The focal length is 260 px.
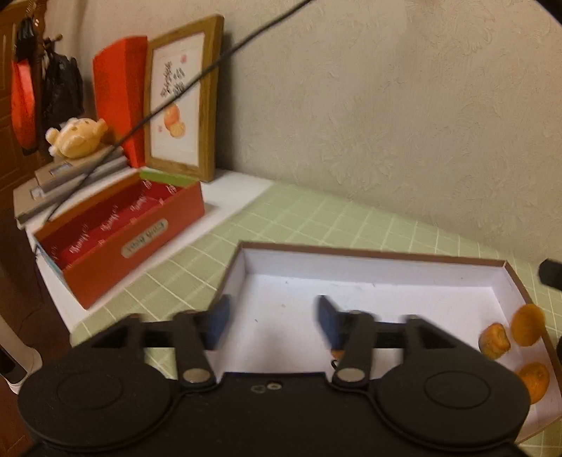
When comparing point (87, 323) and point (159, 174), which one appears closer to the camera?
point (87, 323)

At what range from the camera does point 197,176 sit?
0.502 meters

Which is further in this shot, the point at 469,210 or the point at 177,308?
the point at 469,210

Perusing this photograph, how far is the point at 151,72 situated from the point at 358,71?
474mm

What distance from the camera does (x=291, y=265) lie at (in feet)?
0.894

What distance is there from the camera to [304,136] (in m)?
0.436

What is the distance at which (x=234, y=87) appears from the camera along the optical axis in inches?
17.75

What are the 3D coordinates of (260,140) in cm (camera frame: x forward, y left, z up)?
(48.7, 3.1, 19.1)

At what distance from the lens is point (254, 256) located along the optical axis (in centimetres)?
27.3

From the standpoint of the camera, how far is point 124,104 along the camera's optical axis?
51.0 cm

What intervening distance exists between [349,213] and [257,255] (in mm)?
177

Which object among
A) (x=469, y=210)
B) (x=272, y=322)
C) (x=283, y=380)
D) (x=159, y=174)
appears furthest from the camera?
(x=159, y=174)

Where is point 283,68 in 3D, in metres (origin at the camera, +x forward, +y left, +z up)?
(0.383, -0.013, 0.293)

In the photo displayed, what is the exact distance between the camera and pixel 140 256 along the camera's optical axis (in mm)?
297

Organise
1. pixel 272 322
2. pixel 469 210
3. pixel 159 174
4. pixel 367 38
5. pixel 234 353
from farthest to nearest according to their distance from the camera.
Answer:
pixel 159 174 > pixel 469 210 > pixel 367 38 > pixel 272 322 > pixel 234 353

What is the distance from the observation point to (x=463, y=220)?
0.346m

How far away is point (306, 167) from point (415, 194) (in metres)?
0.200

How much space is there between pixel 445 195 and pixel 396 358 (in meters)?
0.288

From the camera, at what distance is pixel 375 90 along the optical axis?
1.079 feet

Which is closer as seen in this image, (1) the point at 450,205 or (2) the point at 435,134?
(2) the point at 435,134

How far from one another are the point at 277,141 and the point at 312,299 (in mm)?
325

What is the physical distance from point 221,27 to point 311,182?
350 mm

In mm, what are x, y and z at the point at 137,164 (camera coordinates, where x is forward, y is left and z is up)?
(597, 363, 192)
